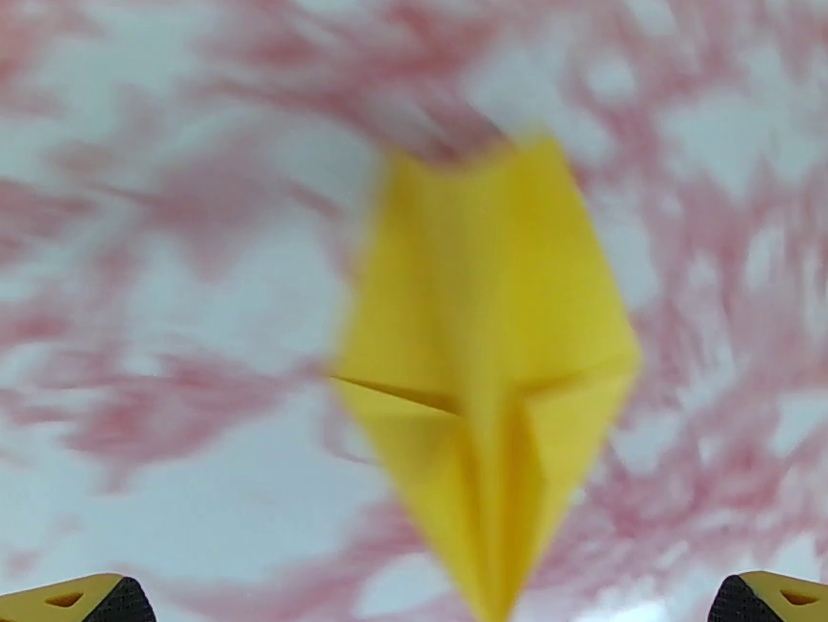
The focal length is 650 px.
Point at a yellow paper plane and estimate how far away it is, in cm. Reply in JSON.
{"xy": [488, 361], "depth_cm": 26.7}
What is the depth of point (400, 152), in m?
0.271
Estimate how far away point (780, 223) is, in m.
0.303
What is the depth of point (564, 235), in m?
0.279
